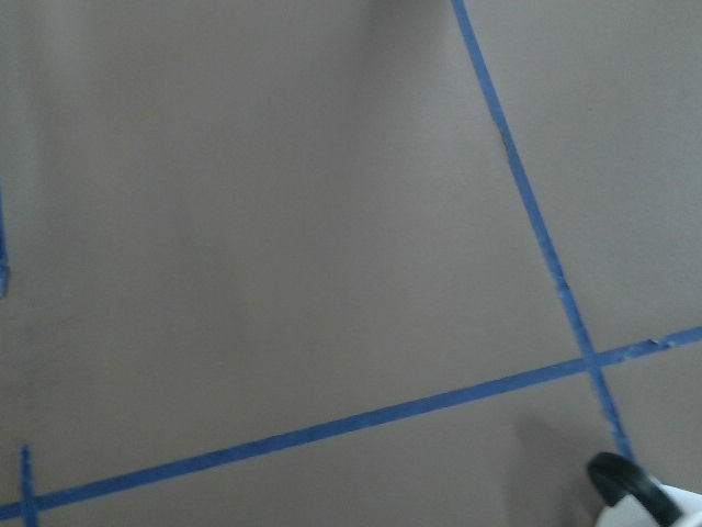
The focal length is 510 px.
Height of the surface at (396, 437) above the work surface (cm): 0
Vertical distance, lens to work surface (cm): 37
